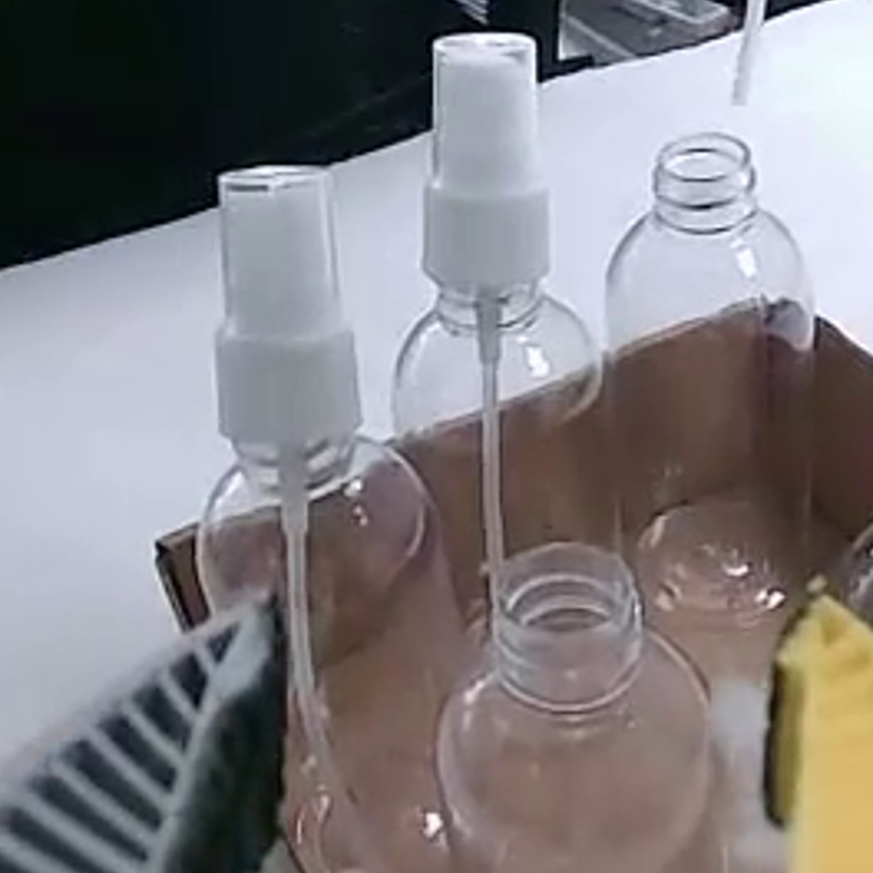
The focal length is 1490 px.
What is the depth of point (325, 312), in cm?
22.7
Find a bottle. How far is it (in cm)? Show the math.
Pixel: (580, 782)
Edge pixels: (454, 849), (722, 808)
Size in pixels = √((722 − 454)² + (849 − 808)²) = 271 px
Physical size ≈ 3.7 cm
Distance = focal length × physical size / size in pixels = 1490 × 3.7 / 271 = 20.3 cm
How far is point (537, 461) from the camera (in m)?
0.280
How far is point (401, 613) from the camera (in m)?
0.246
